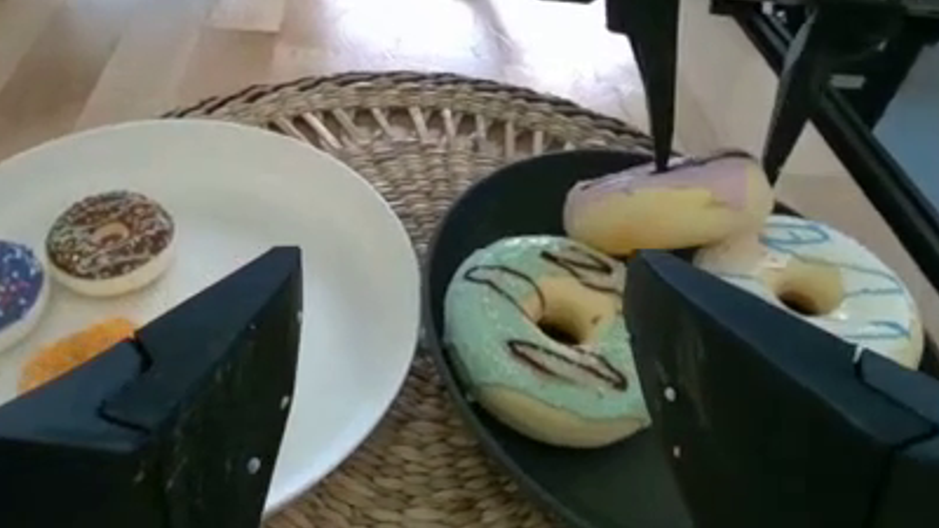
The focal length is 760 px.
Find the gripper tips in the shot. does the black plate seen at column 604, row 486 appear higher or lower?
Lower.

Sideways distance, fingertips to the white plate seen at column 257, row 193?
6.4 cm left.

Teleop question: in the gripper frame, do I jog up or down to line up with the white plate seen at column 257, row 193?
Down.

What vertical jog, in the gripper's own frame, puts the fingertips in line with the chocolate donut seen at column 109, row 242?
7.1 cm down.

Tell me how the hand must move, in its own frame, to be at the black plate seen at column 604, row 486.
5.7 cm right, then 11.7 cm down, then 8.4 cm forward.

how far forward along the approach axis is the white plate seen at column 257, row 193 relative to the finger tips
20.5 cm.

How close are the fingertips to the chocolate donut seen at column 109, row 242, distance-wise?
20.2 cm.

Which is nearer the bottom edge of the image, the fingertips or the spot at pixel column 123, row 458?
The spot at pixel column 123, row 458.

